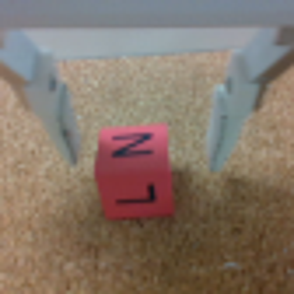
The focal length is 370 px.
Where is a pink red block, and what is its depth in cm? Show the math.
Pixel: (134, 169)
Opposite edges: (130, 126), (136, 214)
Apparent size = √((136 − 130)² + (214 − 126)²) = 88 px
Real size ≈ 4.3 cm
Distance from the camera = focal length × real size / apparent size = 370 × 4.3 / 88 = 18.1 cm
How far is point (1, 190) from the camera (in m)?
0.21
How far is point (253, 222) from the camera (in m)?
0.18
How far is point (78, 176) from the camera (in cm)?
21.3
